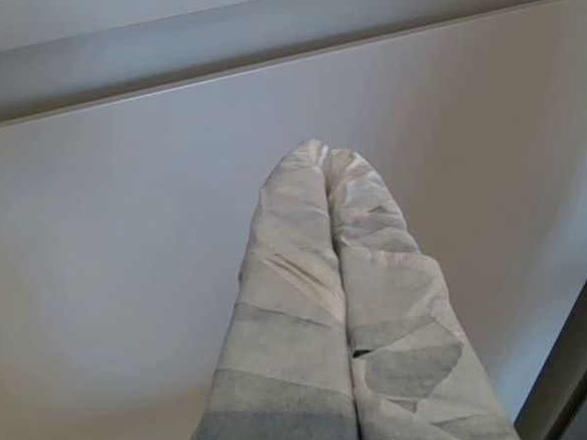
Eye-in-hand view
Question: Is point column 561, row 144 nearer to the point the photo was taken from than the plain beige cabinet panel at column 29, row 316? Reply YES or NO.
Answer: NO

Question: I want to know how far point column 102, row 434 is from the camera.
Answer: The camera depth at point column 102, row 434 is 39.2 cm.

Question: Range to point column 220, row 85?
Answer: Point column 220, row 85 sits 26.8 cm from the camera.

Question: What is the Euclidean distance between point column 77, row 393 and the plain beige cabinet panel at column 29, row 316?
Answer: From point column 77, row 393 to the plain beige cabinet panel at column 29, row 316 it is 7.5 cm.

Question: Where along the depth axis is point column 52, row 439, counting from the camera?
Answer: The range from the camera to point column 52, row 439 is 37.3 cm.

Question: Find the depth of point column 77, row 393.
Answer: The camera's distance to point column 77, row 393 comes out to 35.6 cm.

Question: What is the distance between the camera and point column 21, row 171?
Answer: Point column 21, row 171 appears at a camera distance of 25.1 cm.

